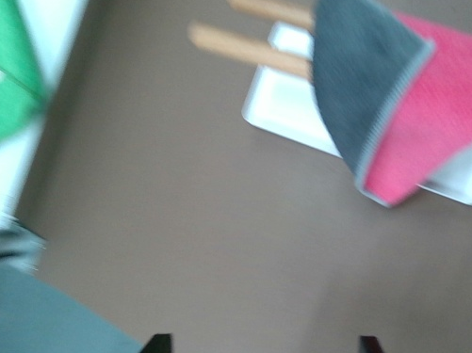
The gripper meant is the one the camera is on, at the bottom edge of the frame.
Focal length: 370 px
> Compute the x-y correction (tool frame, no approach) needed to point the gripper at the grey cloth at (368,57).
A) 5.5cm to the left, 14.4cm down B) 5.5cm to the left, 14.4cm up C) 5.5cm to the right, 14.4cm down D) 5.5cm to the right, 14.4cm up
D
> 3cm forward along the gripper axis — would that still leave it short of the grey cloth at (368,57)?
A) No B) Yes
B
